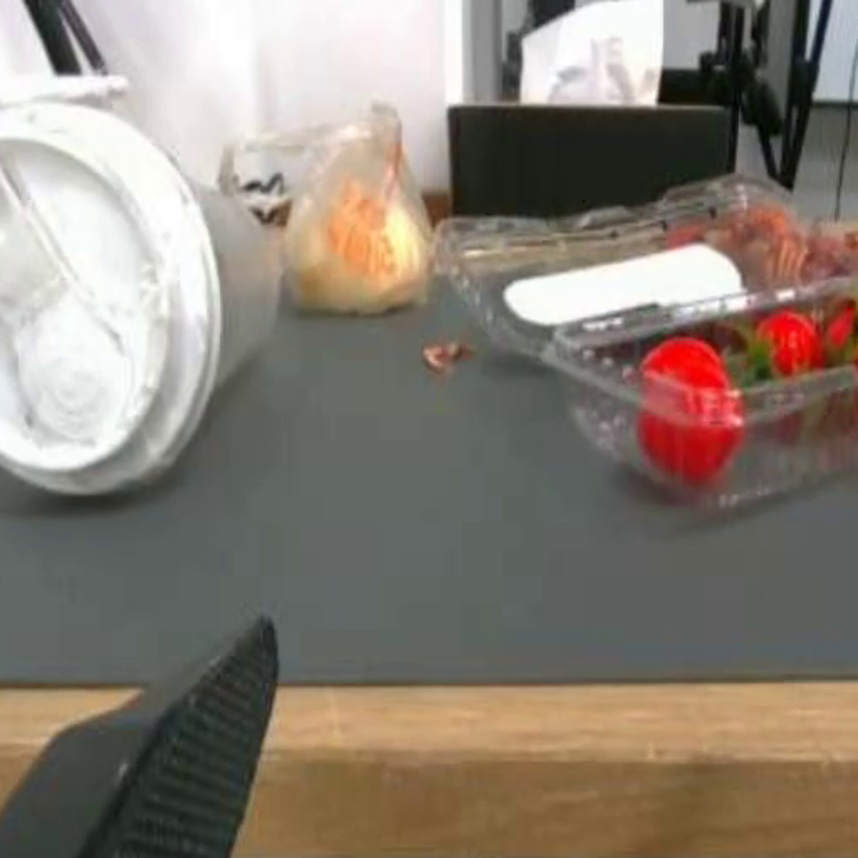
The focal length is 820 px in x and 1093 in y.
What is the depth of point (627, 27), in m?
0.688
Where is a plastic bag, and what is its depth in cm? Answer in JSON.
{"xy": [360, 222], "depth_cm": 44.2}
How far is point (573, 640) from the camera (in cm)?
20.1
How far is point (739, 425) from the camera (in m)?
0.238
